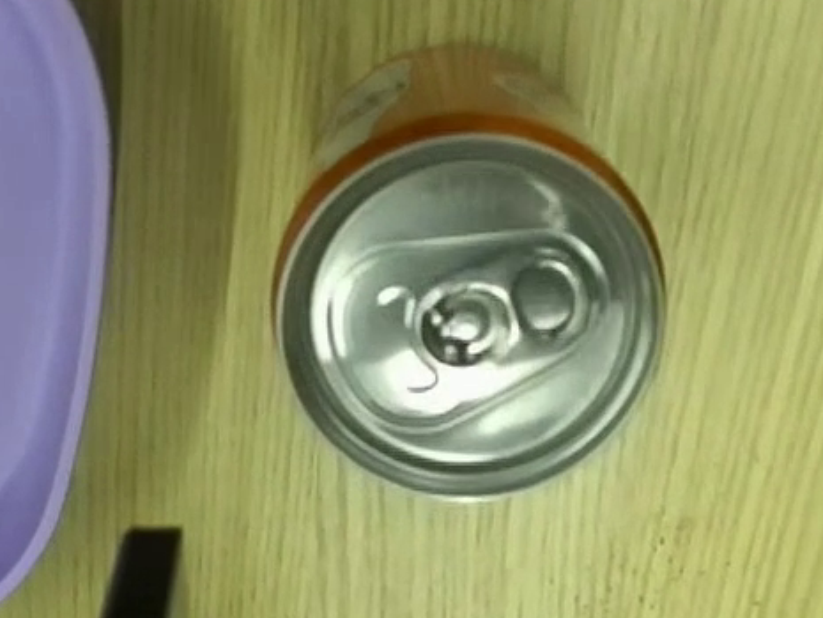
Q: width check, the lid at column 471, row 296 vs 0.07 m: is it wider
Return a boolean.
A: False
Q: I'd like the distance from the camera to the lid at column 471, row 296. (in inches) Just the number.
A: 7.0
